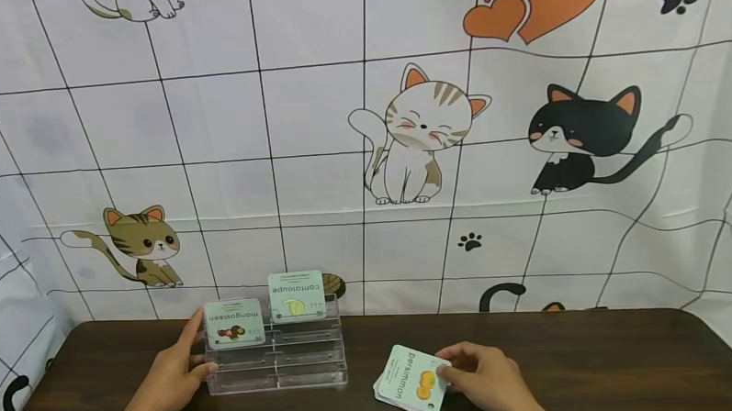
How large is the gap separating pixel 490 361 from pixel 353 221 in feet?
0.85

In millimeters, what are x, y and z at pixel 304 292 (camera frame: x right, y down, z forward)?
(-90, 143, 639)

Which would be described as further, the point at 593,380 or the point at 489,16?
the point at 593,380

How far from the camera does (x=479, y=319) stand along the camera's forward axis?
74.8cm

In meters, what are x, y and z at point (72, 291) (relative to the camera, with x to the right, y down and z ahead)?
(-0.495, 0.161, 0.656)

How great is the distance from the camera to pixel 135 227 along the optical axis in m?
0.61

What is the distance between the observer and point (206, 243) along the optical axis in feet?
2.08

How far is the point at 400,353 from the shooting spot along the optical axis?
0.62 meters

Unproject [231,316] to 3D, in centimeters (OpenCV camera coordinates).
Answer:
(-19.1, 17.7, 59.8)

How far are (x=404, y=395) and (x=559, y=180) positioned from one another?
1.232ft

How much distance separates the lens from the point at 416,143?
58.2 centimetres

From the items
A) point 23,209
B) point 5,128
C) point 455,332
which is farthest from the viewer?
point 455,332

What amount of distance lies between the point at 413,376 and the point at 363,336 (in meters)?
0.13

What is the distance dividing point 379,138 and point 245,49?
0.651ft

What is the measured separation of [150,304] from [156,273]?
0.07 meters

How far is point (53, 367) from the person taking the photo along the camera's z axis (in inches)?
23.55

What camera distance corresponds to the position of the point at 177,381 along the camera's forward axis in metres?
0.50

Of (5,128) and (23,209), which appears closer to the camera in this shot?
(5,128)

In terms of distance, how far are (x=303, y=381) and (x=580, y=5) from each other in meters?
0.58

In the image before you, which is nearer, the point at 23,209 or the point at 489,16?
the point at 489,16

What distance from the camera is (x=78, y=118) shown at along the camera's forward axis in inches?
20.16

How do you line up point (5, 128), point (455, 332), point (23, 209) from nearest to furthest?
point (5, 128) → point (23, 209) → point (455, 332)

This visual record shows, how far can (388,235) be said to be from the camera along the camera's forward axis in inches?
25.93
